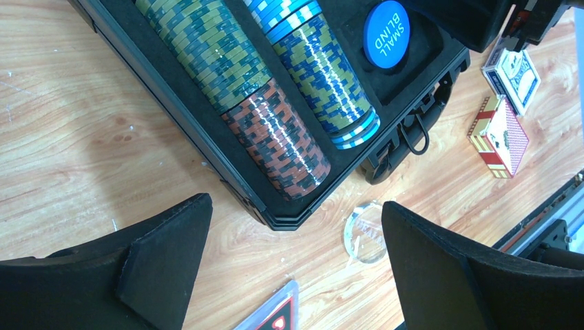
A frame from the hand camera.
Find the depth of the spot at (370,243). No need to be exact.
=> about 29 centimeters
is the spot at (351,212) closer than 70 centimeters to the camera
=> yes
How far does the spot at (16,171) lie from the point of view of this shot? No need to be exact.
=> about 16 centimeters
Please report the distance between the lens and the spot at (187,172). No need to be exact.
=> about 21 centimeters
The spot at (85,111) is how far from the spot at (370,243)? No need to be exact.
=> about 25 centimeters
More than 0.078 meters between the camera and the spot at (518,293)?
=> no
